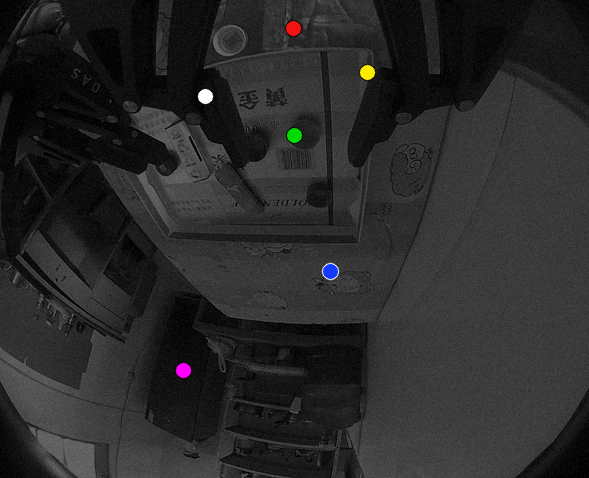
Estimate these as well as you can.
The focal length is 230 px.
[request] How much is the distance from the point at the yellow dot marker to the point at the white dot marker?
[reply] 0.142 metres
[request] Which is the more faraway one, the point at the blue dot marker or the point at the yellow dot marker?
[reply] The point at the blue dot marker
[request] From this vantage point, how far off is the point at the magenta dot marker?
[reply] 1.489 metres
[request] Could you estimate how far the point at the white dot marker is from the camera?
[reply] 0.067 metres
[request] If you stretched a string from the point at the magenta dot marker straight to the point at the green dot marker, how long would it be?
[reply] 2.154 metres
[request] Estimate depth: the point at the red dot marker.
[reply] 0.140 metres
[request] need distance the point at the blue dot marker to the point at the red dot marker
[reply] 0.378 metres
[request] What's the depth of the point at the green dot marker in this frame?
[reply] 0.208 metres
